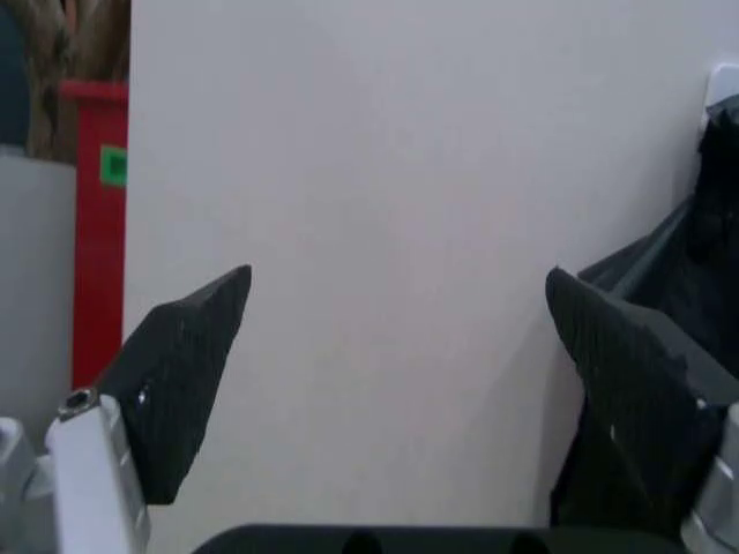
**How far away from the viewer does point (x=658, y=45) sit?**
35.8 cm

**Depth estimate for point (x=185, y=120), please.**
37.6 cm

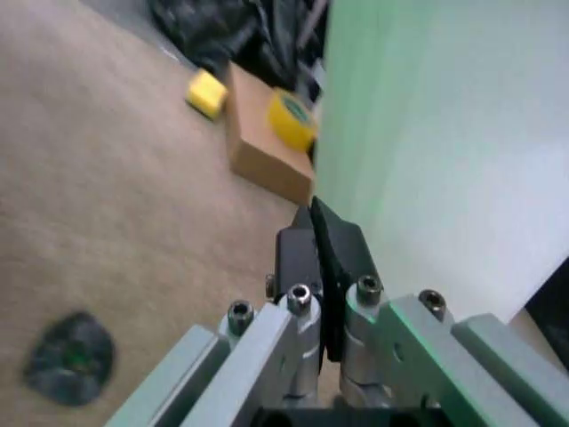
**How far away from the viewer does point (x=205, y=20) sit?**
74.3 cm

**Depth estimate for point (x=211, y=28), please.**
74.6 cm

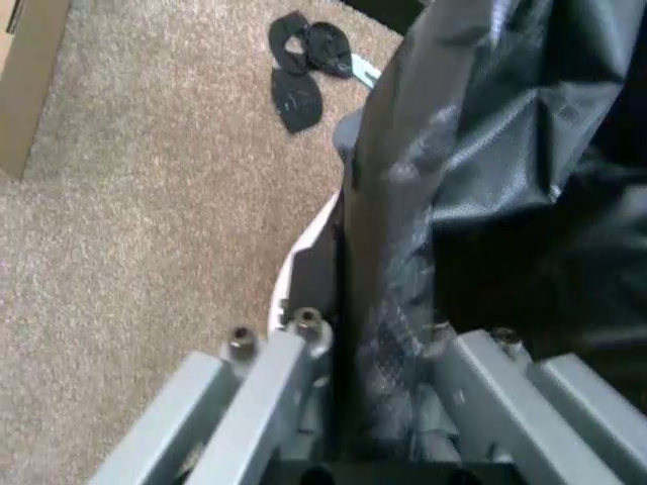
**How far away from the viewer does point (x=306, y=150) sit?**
37.9 cm

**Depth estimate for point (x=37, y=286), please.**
25.5 cm

